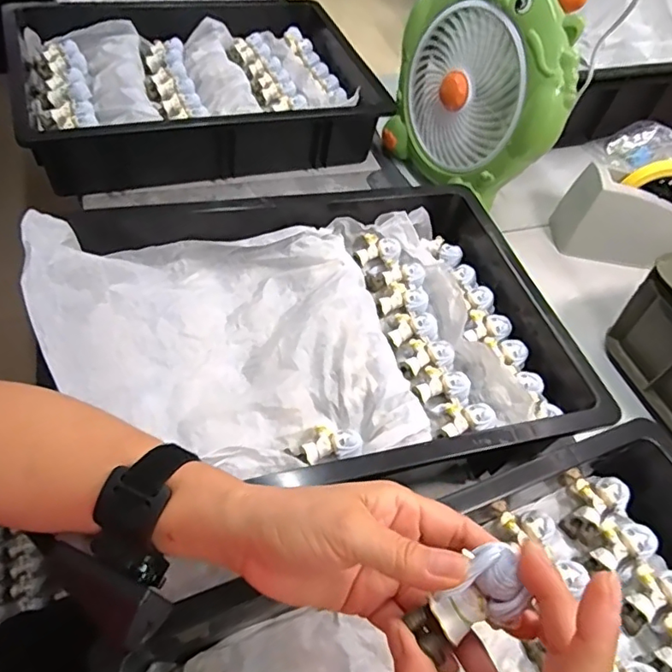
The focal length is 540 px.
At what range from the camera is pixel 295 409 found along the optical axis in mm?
449

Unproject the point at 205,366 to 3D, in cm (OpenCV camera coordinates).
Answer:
(-11.4, 2.7, 46.3)

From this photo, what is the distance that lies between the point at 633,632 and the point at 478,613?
0.750 feet

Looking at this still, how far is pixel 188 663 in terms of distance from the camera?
335 mm

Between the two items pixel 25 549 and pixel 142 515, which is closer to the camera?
pixel 142 515

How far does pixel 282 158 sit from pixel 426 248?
239 mm

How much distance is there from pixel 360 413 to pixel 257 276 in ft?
0.601

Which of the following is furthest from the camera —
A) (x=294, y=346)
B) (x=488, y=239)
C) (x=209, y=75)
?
(x=209, y=75)

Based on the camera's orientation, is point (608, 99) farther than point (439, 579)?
Yes

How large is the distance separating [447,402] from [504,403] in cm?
4.8

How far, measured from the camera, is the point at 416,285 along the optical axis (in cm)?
55.1

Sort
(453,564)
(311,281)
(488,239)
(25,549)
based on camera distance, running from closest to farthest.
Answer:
(453,564)
(311,281)
(488,239)
(25,549)

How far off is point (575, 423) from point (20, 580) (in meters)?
0.994

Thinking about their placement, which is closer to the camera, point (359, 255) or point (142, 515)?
point (142, 515)

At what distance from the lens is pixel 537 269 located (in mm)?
675

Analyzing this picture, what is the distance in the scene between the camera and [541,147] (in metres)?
0.593

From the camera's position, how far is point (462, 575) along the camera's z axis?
0.234 m

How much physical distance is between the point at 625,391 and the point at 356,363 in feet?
1.008

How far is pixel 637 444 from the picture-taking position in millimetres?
430

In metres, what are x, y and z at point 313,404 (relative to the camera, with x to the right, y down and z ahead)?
(-0.020, 0.059, 0.457)

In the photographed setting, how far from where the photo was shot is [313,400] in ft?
1.521

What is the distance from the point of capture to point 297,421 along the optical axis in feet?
1.467

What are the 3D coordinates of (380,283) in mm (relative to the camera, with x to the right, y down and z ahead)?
(44, -53, 552)
